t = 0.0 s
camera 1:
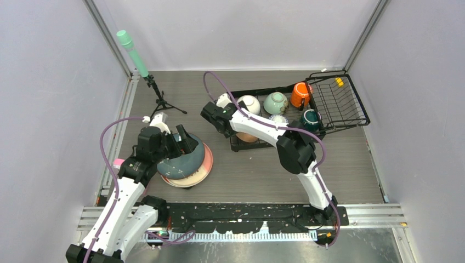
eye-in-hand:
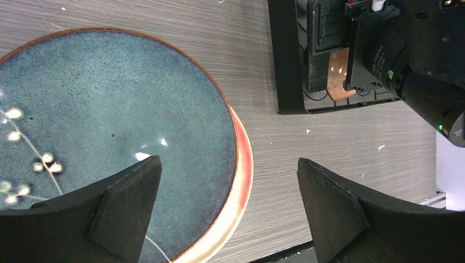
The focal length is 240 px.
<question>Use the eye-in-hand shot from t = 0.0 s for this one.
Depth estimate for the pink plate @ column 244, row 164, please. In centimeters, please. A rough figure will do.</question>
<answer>approximately 27 cm</answer>
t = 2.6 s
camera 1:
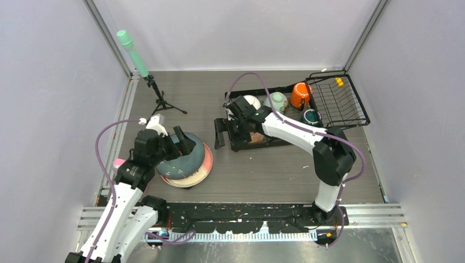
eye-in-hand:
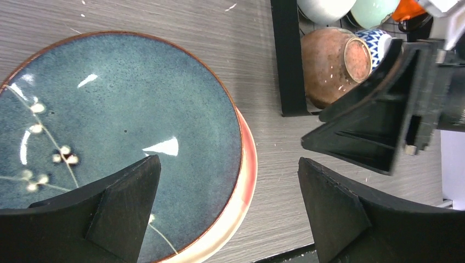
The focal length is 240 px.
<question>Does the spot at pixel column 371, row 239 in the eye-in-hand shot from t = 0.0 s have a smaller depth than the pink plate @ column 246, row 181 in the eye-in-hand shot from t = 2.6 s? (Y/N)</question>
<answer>Y</answer>
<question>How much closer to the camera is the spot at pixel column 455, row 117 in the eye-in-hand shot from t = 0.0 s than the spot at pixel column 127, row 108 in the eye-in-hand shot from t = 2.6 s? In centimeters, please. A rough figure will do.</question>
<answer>8 cm</answer>
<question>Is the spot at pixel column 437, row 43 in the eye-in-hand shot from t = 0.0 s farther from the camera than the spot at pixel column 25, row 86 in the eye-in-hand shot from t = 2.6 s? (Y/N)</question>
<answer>N</answer>
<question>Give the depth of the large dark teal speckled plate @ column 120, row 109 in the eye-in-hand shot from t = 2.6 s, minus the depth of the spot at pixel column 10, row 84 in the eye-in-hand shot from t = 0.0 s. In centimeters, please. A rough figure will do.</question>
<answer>5 cm</answer>
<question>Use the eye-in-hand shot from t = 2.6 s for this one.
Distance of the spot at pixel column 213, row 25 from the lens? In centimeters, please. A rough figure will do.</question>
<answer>approximately 33 cm</answer>
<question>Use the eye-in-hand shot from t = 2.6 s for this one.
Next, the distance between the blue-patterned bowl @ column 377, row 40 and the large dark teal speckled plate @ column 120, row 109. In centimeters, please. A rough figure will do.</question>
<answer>approximately 42 cm</answer>
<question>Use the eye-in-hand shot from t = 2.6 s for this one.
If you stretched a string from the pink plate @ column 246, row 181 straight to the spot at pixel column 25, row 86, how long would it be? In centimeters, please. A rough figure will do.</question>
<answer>approximately 22 cm</answer>
